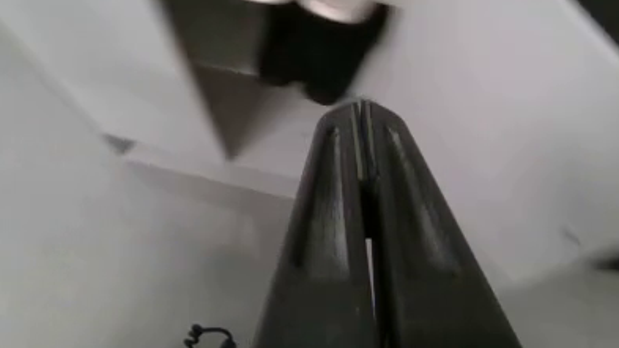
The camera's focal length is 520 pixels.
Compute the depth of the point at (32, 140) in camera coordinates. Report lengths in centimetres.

111.9 centimetres

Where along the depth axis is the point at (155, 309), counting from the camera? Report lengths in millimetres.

1015 millimetres

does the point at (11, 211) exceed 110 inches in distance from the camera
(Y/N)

N

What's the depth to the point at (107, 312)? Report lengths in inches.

40.2 inches

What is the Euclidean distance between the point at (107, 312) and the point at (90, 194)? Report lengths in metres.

0.241 metres

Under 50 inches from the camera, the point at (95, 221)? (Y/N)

Y

